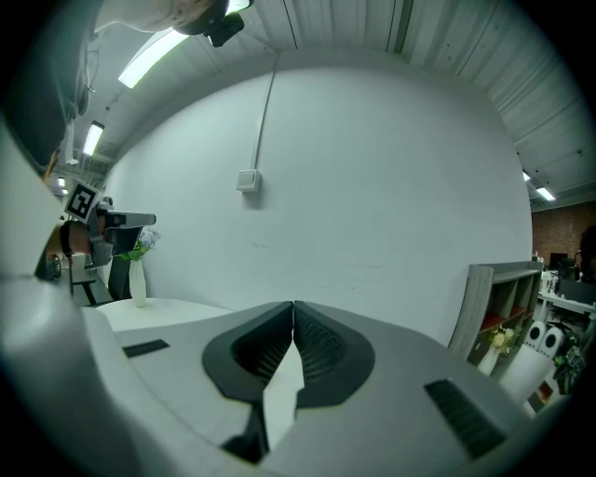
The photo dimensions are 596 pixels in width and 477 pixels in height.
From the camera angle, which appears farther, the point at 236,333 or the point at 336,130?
the point at 336,130

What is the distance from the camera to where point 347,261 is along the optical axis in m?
0.49

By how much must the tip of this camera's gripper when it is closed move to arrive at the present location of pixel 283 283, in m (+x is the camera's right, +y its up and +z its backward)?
(-0.050, -0.131, -0.423)

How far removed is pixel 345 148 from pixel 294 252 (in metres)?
0.46

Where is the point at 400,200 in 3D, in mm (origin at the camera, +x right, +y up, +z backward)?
(389, 135, -458)

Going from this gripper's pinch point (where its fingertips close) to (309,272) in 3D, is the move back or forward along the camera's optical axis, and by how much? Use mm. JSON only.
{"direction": "forward", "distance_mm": 407}

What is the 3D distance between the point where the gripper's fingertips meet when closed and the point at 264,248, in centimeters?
46.1

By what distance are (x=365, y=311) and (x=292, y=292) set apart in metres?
0.29

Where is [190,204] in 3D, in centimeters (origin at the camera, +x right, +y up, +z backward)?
(-58.2, 17.2, -64.2)

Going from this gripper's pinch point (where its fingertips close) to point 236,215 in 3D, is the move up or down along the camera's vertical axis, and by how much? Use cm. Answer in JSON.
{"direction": "up", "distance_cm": 14.3}

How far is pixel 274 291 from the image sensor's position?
535mm

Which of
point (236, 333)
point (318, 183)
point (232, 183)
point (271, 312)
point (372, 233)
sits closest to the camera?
point (236, 333)

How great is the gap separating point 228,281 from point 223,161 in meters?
0.58

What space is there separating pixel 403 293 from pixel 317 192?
514 mm

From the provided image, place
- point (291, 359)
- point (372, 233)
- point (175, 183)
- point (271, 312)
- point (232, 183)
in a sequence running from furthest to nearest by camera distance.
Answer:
point (175, 183), point (232, 183), point (372, 233), point (291, 359), point (271, 312)

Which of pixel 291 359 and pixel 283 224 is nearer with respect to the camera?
pixel 291 359

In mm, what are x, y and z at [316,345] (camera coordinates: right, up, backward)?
(11, -69, -76)

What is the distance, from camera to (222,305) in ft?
1.91

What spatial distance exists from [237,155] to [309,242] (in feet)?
1.78

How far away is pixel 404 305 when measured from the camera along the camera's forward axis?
437mm

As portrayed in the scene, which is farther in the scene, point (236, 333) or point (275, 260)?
point (275, 260)

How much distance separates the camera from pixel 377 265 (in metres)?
0.47

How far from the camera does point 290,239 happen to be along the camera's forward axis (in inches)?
20.95

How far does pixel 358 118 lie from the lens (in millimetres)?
496

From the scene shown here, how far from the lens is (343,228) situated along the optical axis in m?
0.50

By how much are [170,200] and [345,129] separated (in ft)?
3.40

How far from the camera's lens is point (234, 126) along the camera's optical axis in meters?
0.61
